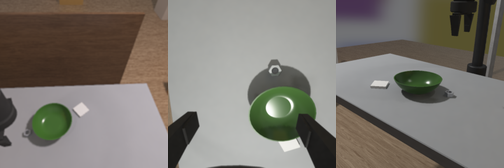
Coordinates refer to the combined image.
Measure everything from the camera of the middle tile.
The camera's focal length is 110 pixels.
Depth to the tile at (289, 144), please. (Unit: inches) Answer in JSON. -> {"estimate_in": 14.2}
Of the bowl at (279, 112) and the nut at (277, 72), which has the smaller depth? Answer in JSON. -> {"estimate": "nut"}
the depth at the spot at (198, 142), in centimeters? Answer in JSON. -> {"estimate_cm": 38.5}
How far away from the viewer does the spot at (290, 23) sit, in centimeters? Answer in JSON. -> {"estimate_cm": 24.3}
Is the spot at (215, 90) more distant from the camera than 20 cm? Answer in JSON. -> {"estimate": true}
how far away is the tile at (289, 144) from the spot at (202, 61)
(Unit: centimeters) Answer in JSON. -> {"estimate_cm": 35.4}
